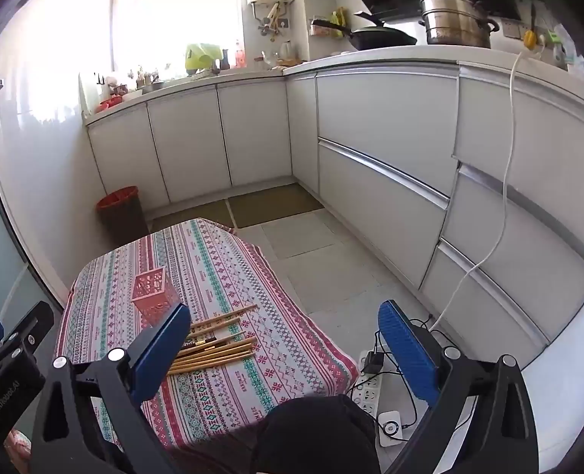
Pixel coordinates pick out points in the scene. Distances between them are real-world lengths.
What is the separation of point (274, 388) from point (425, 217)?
55.2 centimetres

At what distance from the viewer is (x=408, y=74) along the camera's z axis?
438 mm

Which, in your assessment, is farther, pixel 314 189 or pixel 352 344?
pixel 314 189

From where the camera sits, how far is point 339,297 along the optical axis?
2.537 feet

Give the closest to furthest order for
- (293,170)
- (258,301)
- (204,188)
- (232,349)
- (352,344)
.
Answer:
(232,349), (258,301), (352,344), (204,188), (293,170)

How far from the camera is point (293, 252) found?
99.1 centimetres

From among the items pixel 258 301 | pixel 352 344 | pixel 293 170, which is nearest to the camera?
pixel 258 301

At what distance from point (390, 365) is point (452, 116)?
25.30 inches

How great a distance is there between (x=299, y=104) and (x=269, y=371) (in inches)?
46.74

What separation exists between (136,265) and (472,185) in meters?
0.880

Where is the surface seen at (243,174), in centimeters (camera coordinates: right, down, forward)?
(-29.7, -38.6, 138.5)

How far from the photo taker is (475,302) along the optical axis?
0.436m

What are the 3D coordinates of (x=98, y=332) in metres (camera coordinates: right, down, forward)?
(-0.447, 0.220, 0.370)

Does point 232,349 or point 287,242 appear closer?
point 232,349

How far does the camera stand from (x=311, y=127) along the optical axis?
105.2 centimetres

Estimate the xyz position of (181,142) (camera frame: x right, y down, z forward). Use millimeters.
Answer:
(-611, -527, 1131)

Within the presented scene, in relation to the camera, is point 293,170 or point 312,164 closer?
point 312,164

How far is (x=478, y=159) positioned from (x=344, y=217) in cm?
70.8

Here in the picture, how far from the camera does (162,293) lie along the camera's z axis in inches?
13.93

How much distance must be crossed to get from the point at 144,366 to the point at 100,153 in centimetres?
145.6

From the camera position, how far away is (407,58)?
1.324 ft

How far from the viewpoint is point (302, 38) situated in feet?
4.067

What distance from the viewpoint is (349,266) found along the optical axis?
897mm
